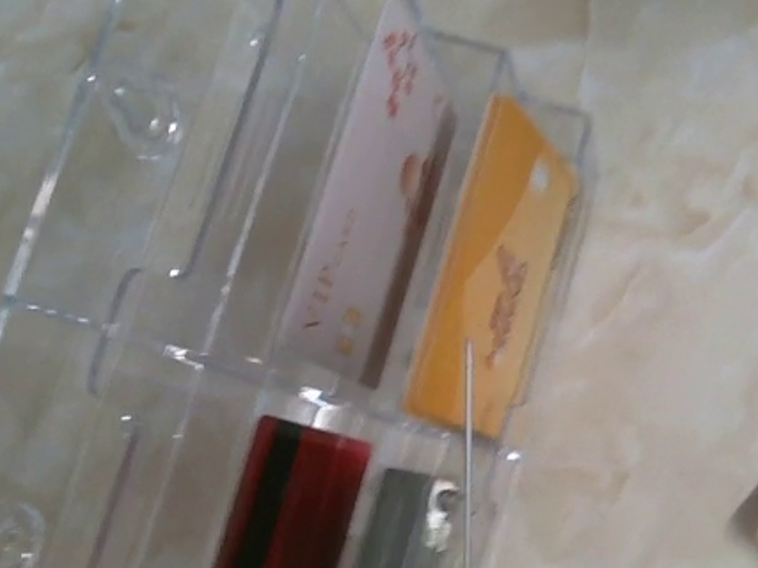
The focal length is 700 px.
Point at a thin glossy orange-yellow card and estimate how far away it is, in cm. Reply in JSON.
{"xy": [521, 187], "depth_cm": 19.3}
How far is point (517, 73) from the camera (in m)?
0.234
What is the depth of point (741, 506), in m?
0.209
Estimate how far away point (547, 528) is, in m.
0.213
